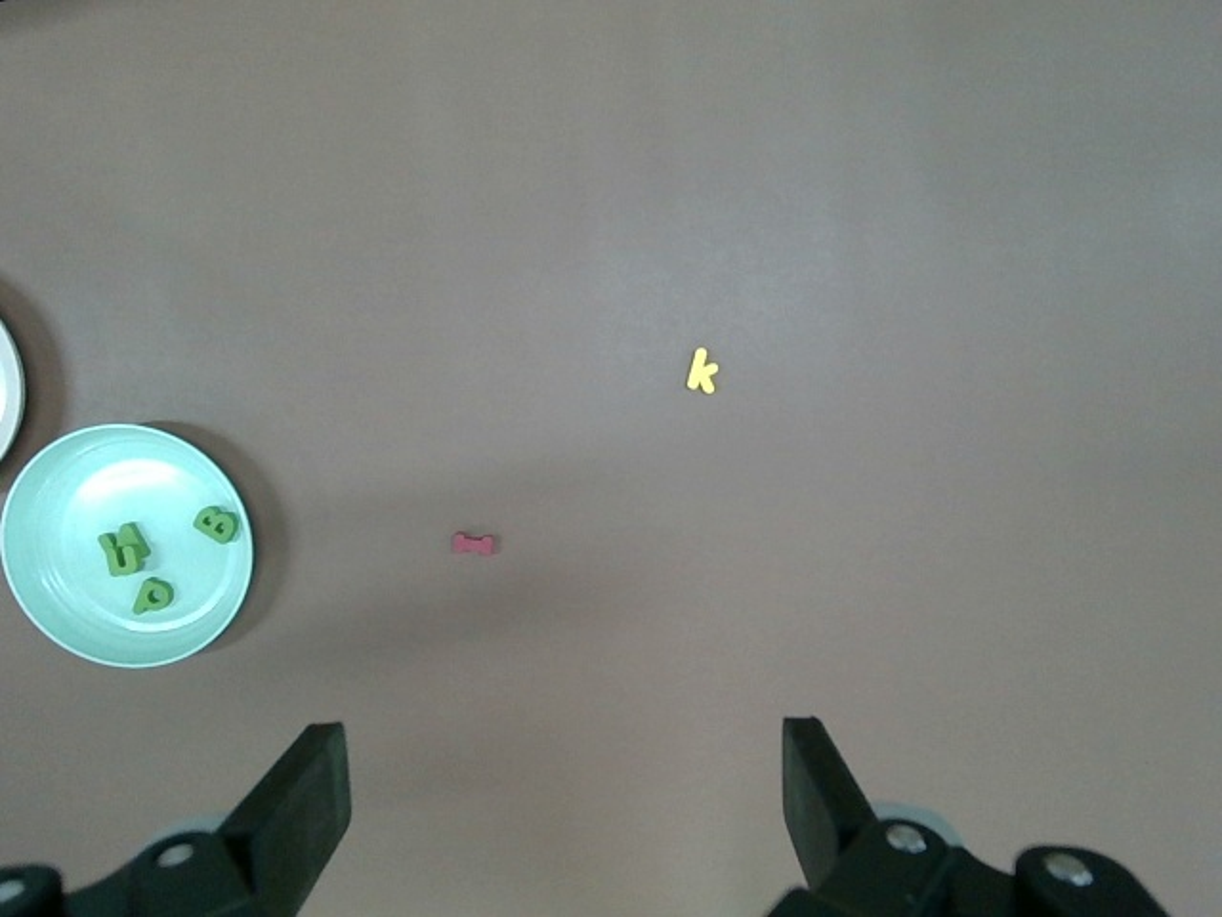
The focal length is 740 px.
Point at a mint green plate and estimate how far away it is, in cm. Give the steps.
Pixel: (100, 478)
Endpoints: (36, 456), (216, 635)
Size in the image = sqrt((216 - 36)**2 + (635 - 456)**2) = 254 px
True size ~ 19.9 cm
Distance = focal length * true size / size in the image = 740 * 19.9 / 254 = 58.0 cm
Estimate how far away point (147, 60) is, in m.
0.569
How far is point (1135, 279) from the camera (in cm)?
60.1
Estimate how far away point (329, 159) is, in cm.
57.9
